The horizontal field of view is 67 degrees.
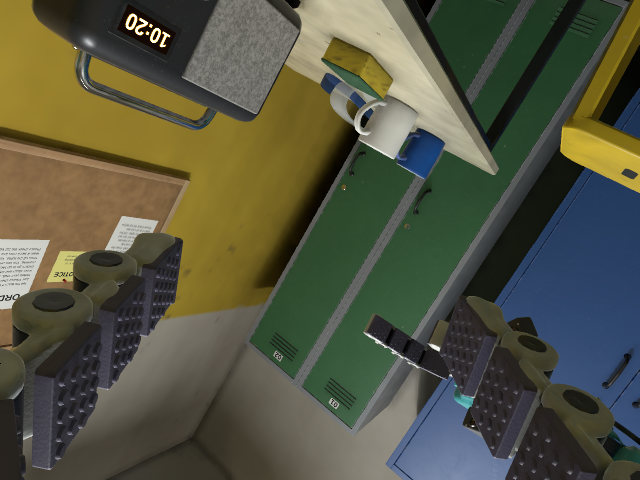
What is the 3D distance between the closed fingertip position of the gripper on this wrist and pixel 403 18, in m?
0.39

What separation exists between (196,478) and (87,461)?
66.4 cm

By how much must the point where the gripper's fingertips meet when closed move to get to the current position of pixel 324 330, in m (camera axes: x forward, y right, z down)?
(1.778, 0.019, 0.336)

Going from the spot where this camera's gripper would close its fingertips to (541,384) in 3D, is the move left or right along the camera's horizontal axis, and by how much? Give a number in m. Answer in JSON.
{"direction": "right", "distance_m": 0.053}

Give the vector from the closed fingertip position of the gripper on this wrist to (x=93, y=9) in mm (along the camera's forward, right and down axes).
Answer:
(226, -173, -199)

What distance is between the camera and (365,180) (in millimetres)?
1876

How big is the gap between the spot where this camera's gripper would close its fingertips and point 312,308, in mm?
1822

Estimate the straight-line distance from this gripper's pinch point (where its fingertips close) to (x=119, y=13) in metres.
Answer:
0.35

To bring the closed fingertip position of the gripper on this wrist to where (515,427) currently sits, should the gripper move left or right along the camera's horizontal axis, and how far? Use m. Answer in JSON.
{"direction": "right", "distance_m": 0.048}

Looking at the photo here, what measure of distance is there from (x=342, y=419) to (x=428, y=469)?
356mm

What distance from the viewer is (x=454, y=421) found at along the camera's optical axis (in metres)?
1.70

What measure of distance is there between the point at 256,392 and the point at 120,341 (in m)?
2.60

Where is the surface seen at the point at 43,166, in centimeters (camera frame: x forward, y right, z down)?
(112.8, -64.1, -17.1)

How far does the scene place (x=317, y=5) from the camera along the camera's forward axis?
1.755 feet

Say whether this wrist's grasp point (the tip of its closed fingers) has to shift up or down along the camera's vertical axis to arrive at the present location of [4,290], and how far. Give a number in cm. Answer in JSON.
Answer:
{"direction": "down", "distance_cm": 10.5}

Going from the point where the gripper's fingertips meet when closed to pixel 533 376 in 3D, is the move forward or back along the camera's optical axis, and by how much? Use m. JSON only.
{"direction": "back", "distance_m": 0.031}

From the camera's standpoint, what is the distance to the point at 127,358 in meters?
0.12

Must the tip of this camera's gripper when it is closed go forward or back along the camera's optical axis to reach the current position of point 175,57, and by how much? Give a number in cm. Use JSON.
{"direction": "forward", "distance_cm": 30.3}

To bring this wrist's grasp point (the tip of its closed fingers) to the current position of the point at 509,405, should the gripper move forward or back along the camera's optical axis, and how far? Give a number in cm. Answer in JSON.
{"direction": "back", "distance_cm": 3.1}

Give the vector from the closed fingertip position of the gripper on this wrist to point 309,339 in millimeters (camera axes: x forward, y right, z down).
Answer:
(1805, -41, 377)
